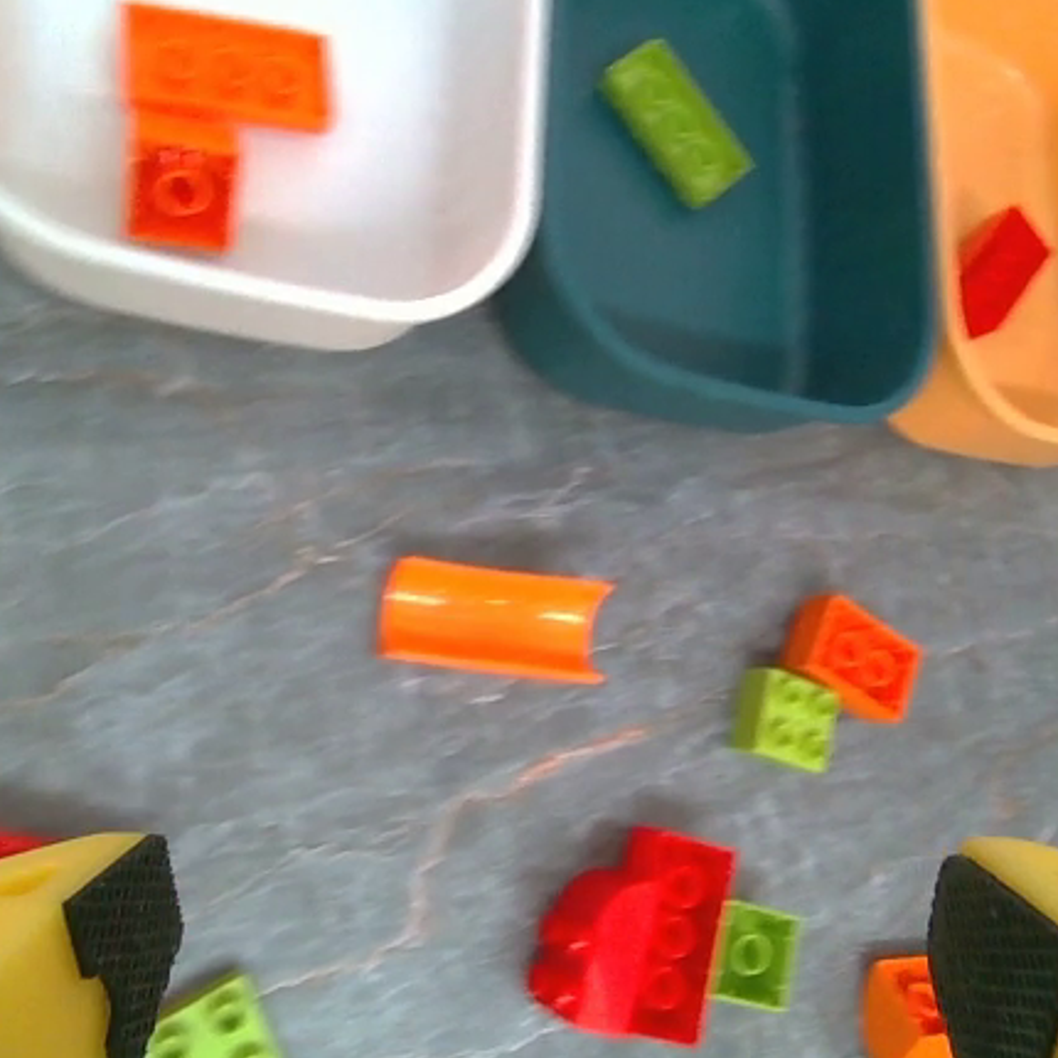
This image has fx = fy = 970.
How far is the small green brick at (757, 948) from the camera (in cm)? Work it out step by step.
Real span: about 3.3 cm
Edges: (748, 1007), (764, 908)
Span in the image = sqrt((764 - 748)^2 + (1007 - 908)^2) = 100 px
Distance from the camera = focal length * real span / span in the image = 970 * 3.3 / 100 = 32.0 cm
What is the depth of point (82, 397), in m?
0.288
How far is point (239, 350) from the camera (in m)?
0.311
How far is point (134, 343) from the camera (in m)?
0.297
